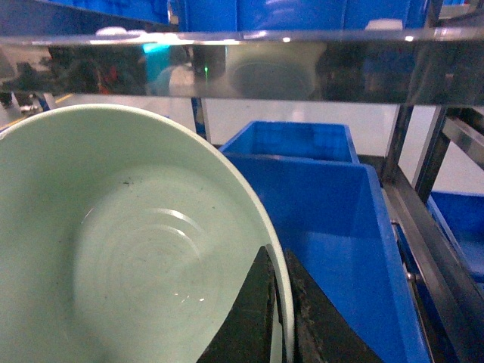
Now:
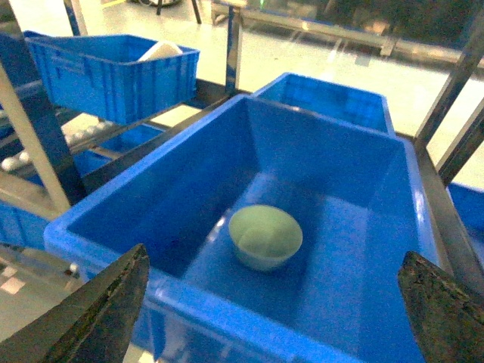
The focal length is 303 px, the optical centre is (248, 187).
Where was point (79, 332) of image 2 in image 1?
on the gripper
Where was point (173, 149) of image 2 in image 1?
hidden
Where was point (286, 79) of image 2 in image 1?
[253, 126]
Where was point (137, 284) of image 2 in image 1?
on the gripper
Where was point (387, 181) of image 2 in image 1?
[359, 208]
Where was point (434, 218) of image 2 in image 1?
[419, 233]
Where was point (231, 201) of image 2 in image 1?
hidden
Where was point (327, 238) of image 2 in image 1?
[313, 276]
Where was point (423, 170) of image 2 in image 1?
[400, 186]
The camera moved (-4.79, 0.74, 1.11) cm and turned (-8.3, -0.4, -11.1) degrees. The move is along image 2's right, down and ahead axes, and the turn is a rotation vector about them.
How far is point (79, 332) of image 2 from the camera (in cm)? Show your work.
Match in image 1: it moves with the camera, so can't triangulate
Depth ≈ 6.7 cm
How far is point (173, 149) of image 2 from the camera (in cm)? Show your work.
Match in image 1: hidden, so can't triangulate
Depth ≈ 40.1 cm
